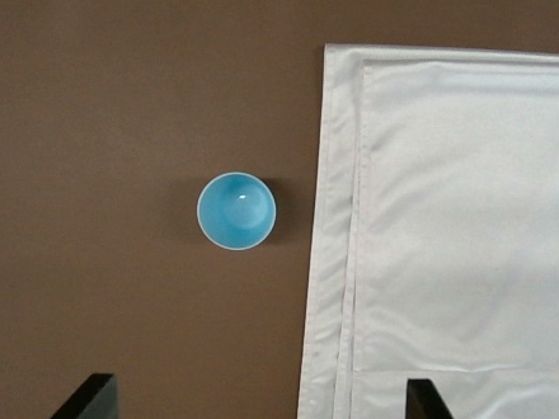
Q: i need the depth for the blue cup at (236, 212)
(1) 191 cm
(2) 352 cm
(3) 104 cm
(4) 56 cm
A: (4) 56 cm
Q: what is distance of the point at (65, 311) to the camera
(1) 27 cm
(2) 58 cm
A: (2) 58 cm
Q: How far do you reckon the blue cup at (236, 212) is from the point at (102, 367)?
(1) 14 cm
(2) 24 cm
(3) 8 cm
A: (2) 24 cm
Q: The point at (102, 367) — depth?
(1) 58 cm
(2) 31 cm
A: (1) 58 cm
